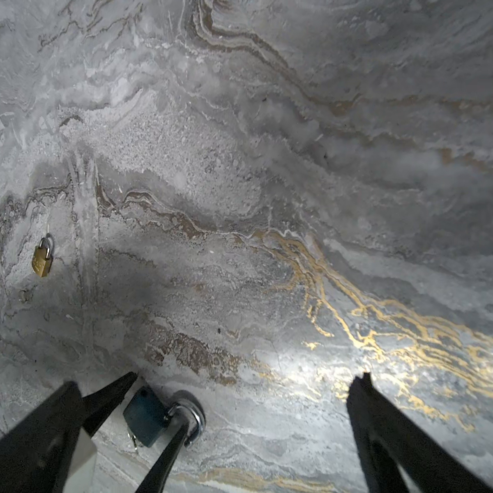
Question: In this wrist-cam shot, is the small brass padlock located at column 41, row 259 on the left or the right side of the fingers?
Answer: From what I can see, left.

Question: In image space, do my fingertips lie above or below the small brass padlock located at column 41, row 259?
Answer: The fingertips appear below the small brass padlock located at column 41, row 259 in the picture.

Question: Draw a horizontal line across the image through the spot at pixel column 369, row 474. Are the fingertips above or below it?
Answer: In the image, the fingertips are above the spot at pixel column 369, row 474.

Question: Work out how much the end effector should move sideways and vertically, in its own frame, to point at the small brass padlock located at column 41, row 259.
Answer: Move the gripper 188 mm left and 67 mm down.

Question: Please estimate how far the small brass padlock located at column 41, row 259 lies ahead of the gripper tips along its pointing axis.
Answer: That'd be 202 mm.

